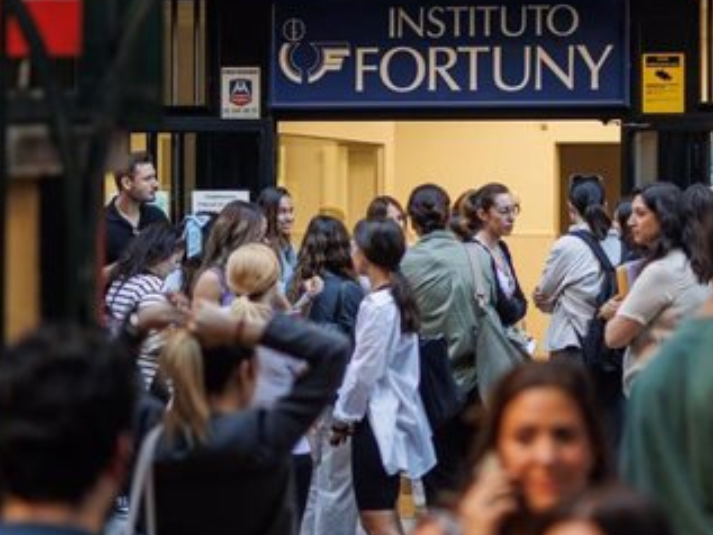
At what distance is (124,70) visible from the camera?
423 cm

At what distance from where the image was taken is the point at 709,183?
46.2ft

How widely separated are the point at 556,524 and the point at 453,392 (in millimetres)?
6968

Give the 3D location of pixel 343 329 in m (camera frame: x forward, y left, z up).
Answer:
(10.00, 0.06, -0.29)

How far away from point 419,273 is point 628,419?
5.62m

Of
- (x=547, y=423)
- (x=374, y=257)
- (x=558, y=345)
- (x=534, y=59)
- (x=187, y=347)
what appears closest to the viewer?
(x=547, y=423)

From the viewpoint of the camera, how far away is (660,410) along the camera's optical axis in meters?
4.53

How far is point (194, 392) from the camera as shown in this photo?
5.37 meters

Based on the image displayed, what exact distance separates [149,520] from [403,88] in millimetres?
9727

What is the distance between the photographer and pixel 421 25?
48.2 ft

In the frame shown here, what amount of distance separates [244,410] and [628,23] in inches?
367

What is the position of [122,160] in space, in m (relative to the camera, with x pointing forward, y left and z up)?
(4.73, 0.51, 0.24)

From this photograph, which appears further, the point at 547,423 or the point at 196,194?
the point at 196,194

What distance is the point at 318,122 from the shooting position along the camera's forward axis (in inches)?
614

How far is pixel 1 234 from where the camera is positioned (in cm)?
430

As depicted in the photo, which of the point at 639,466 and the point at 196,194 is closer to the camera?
the point at 639,466

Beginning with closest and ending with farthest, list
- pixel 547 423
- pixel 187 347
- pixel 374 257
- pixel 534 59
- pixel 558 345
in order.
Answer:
pixel 547 423
pixel 187 347
pixel 374 257
pixel 558 345
pixel 534 59

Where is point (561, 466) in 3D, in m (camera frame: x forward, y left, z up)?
(3.93, -0.38, -0.37)

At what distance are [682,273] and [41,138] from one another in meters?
4.93

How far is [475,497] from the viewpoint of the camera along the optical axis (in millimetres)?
3720

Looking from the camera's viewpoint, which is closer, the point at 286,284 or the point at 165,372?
the point at 165,372

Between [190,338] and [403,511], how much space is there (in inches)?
291

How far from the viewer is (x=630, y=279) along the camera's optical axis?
1020cm
